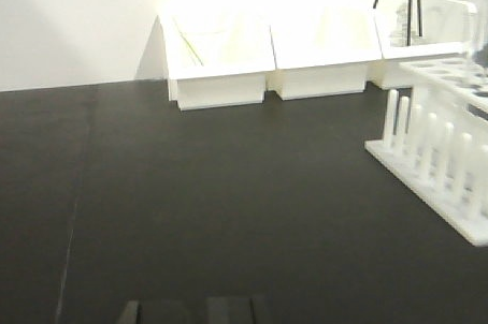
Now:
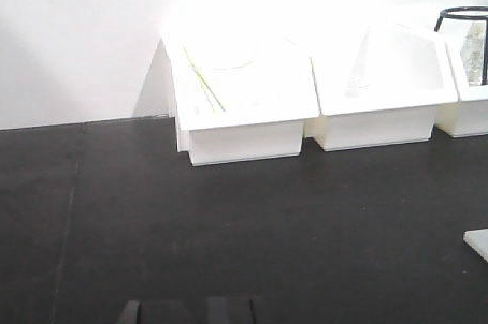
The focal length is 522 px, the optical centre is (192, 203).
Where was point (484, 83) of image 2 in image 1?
[405, 46]
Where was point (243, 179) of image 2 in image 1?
[217, 117]
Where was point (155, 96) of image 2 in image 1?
[152, 63]
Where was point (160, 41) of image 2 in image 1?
[157, 17]
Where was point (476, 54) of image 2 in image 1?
[405, 25]
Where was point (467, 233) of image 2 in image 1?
[366, 143]
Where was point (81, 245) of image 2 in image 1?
[96, 155]
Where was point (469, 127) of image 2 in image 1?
[394, 81]
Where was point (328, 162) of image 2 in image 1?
[284, 107]
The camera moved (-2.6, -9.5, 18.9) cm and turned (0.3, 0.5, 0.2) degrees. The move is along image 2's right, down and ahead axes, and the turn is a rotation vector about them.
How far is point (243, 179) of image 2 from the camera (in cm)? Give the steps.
In image 1: (217, 117)
Lens distortion: small
Without the rotation = (217, 117) rotated by (-0.3, -0.5, -0.2) degrees = (212, 120)
Parallax in y = 120 − 179 = -59 px
Pixels from centre = 120 − 203 = -83 px
Depth = (focal length × move down − pixels from centre × move ahead) ÷ parallax = (522 × (-9.5) − (-83) × 18.9) ÷ (-59) = (-4959 − (-1568.7)) ÷ (-59) = -3390.3 ÷ (-59) = 57.5 cm
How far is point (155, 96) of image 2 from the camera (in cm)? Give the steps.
In image 1: (152, 63)
Lens distortion: small
Without the rotation = (152, 63) rotated by (-0.3, -0.5, -0.2) degrees = (147, 66)
Parallax in y = 66 − 96 = -30 px
Pixels from centre = 66 − 203 = -137 px
Depth = (focal length × move down − pixels from centre × move ahead) ÷ parallax = (522 × (-9.5) − (-137) × 18.9) ÷ (-30) = (-4959 − (-2589.3)) ÷ (-30) = -2369.7 ÷ (-30) = 79.0 cm
